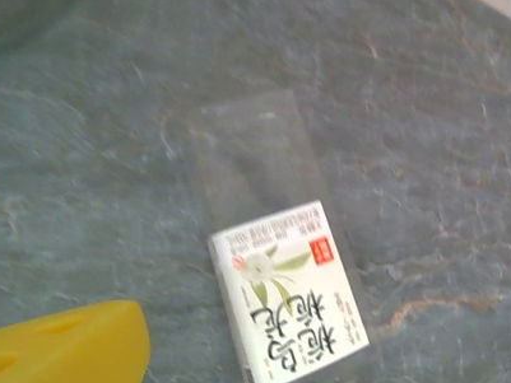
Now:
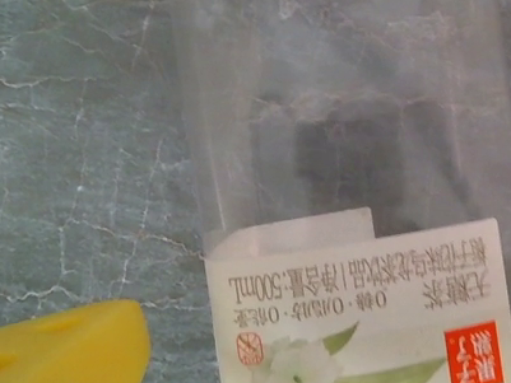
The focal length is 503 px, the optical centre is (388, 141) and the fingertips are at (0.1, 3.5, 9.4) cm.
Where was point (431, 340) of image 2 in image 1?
[304, 246]
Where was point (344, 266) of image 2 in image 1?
[269, 224]
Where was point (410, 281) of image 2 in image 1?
[294, 226]
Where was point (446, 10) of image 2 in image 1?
[286, 134]
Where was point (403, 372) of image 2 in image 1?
[296, 259]
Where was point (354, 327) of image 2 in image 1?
[276, 246]
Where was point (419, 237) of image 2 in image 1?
[294, 209]
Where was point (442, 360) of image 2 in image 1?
[310, 253]
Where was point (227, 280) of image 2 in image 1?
[224, 238]
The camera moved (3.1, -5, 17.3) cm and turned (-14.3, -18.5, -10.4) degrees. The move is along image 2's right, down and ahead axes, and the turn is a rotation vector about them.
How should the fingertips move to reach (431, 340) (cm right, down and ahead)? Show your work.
Match in image 1: (304, 246)
Lens distortion: small
Without the rotation = (304, 246) rotated by (14.3, 18.5, 10.4) degrees = (462, 117)
Parallax in y = 117 - 340 = -223 px
Pixels from centre = 117 - 141 = -24 px
Depth = (focal length × move down - pixels from centre × move ahead) / parallax = (503 × (-5) - (-24) × 17.3) / (-223) = (-2515 - (-415.2)) / (-223) = -2099.8 / (-223) = 9.4 cm
Right of the camera = (x - centre x) × depth / focal length = (431 - 388) × 9.4 / 503 = 0.8 cm
Down from the camera = (y - centre y) × depth / focal length = (340 - 141) × 9.4 / 503 = 3.7 cm
From the fingertips = (right, down, depth) - fingertips = (0.8, 3.7, 9.4) - (0.1, 3.5, 9.4) = (0.7, 0.2, 0.0) cm
Between the fingers? yes
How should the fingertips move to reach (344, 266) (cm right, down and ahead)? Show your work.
Match in image 1: (269, 224)
Lens distortion: small
Without the rotation = (269, 224) rotated by (14.3, 18.5, 10.4) degrees = (433, 89)
Parallax in y = 89 - 266 = -177 px
Pixels from centre = 89 - 141 = -52 px
Depth = (focal length × move down - pixels from centre × move ahead) / parallax = (503 × (-5) - (-52) × 17.3) / (-177) = (-2515 - (-899.6)) / (-177) = -1615.4 / (-177) = 9.1 cm
Right of the camera = (x - centre x) × depth / focal length = (344 - 388) × 9.1 / 503 = -0.8 cm
Down from the camera = (y - centre y) × depth / focal length = (266 - 141) × 9.1 / 503 = 2.3 cm
From the fingertips = (right, down, depth) - fingertips = (-0.8, 2.3, 9.1) - (0.1, 3.5, 9.4) = (-0.9, -1.2, -0.3) cm
Between the fingers? maybe
